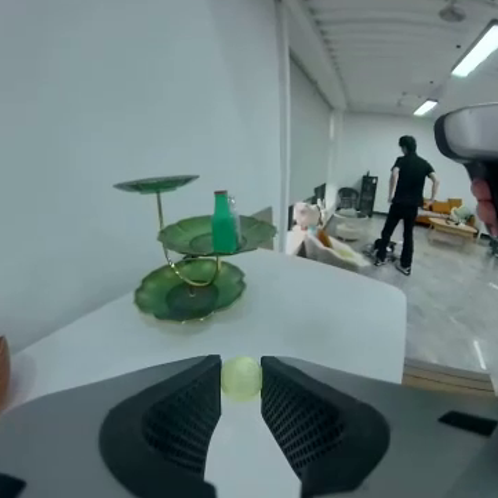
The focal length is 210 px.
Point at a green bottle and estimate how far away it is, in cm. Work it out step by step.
Location: (225, 222)
Endpoints: (225, 191), (225, 253)
Apparent size = 253 − 191 = 62 px
Physical size ≈ 9.4 cm
Depth = focal length × physical size / apparent size = 210 × 9.4 / 62 = 31.8 cm
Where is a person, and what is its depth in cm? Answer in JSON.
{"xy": [404, 203], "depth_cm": 228.7}
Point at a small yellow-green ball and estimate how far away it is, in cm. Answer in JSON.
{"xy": [240, 380], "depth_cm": 10.7}
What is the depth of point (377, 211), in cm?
503.8
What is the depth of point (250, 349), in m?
0.348
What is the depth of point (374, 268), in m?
2.600
